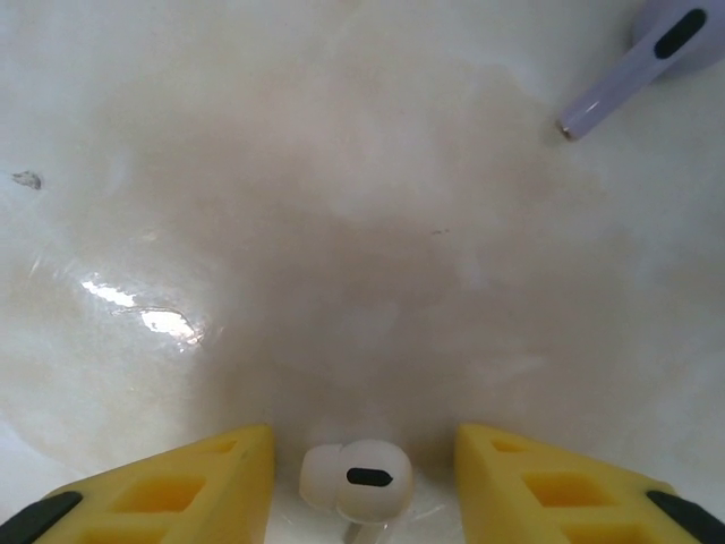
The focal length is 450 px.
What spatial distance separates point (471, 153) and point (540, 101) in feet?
0.050

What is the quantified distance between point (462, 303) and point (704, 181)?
0.166 ft

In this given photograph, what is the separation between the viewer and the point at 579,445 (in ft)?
0.308

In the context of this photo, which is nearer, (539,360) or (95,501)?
(95,501)

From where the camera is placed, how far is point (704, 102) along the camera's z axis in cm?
8.0

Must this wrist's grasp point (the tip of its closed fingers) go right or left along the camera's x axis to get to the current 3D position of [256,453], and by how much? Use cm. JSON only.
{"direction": "left", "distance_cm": 2.0}

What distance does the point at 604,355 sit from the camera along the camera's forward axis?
0.295 ft

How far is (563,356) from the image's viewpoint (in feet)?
0.295

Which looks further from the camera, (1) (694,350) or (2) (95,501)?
(1) (694,350)

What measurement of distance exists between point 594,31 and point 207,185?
75mm

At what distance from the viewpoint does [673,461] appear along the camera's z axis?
0.095 meters

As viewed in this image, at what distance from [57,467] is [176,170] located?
6.9cm

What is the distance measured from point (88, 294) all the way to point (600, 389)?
105 mm

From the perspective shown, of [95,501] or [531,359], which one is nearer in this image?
[95,501]

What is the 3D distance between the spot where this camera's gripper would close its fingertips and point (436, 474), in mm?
17

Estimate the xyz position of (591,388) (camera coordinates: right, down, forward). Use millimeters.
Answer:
(47, 23, 91)

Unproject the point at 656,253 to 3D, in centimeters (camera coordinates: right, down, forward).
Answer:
(5.7, -0.5, 8.6)

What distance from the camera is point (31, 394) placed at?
0.091m

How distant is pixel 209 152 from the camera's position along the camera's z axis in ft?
0.268

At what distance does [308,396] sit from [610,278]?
64mm

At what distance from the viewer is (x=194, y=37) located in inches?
3.06

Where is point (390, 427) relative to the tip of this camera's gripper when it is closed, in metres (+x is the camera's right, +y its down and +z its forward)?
(0.005, -0.004, -0.001)

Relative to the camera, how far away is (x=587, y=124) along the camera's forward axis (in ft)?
0.254

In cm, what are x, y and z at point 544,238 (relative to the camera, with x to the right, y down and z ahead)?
(3.5, -0.7, 8.5)
